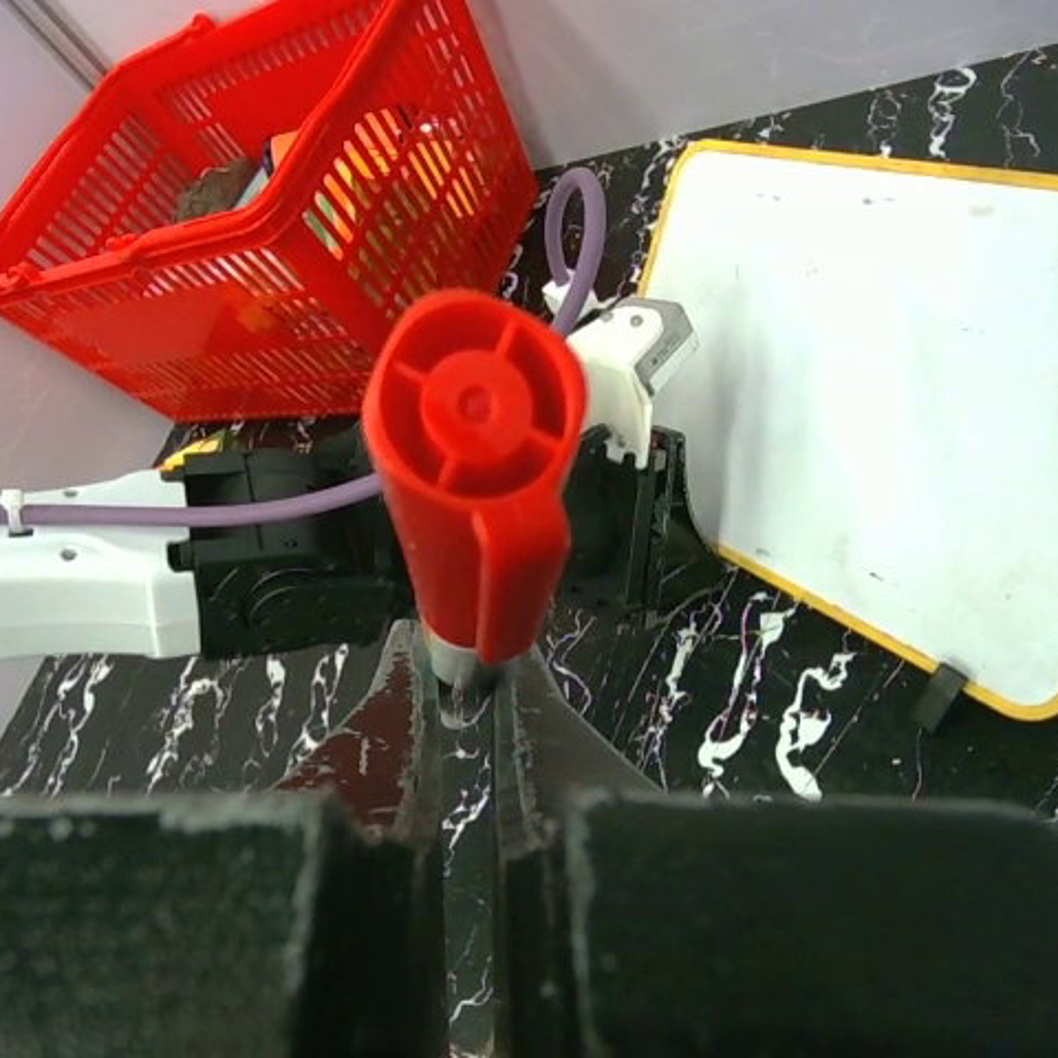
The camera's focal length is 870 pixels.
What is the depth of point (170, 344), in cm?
72.4
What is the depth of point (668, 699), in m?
0.479
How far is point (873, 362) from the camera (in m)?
0.394
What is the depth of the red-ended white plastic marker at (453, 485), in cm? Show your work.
Real span ≈ 1.6 cm
Opposite edges: (388, 505), (576, 449)
Span in pixels = sqrt((576 - 388)^2 + (505 - 449)^2) = 196 px
Depth = focal length * real span / span in pixels = 870 * 1.6 / 196 = 7.1 cm
